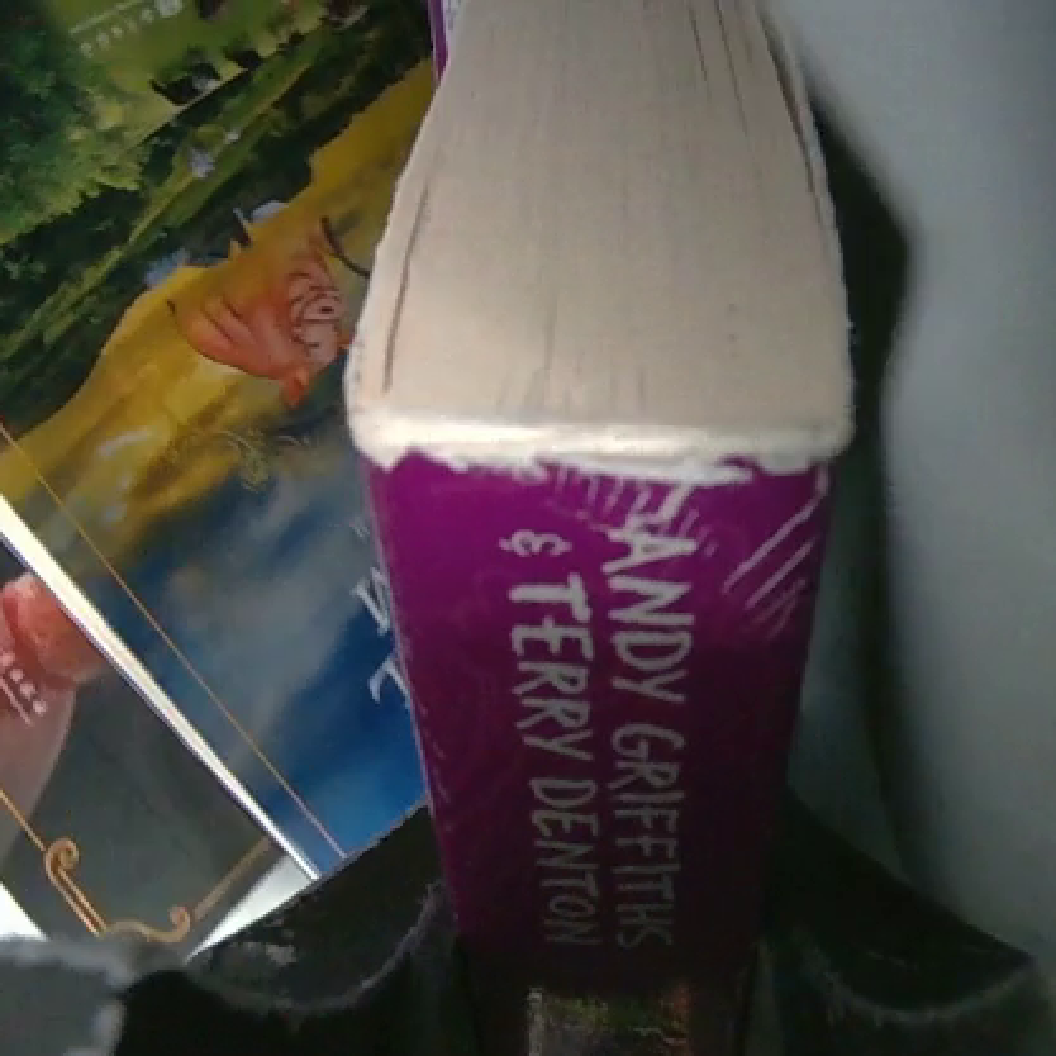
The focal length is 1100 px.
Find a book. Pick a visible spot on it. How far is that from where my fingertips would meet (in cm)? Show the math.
Where the fingertips would meet: at (616, 748), depth ~ 14.9 cm
Book: at (601, 353), depth ~ 5.8 cm
Forward = object depth - fingertip depth = 5.8 - 14.9 = -9.1 cm
Right of the fingertips ~ 0.0 cm
Down from the fingertips ~ -3.2 cm
Total distance = sqrt(forward**2 + right**2 + down**2) = sqrt((-9.1)**2 + 0.0**2 + (-3.2)**2) = 9.6 cm
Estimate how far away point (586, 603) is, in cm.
6.1
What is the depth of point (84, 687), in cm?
18.6
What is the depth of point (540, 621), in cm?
6.2
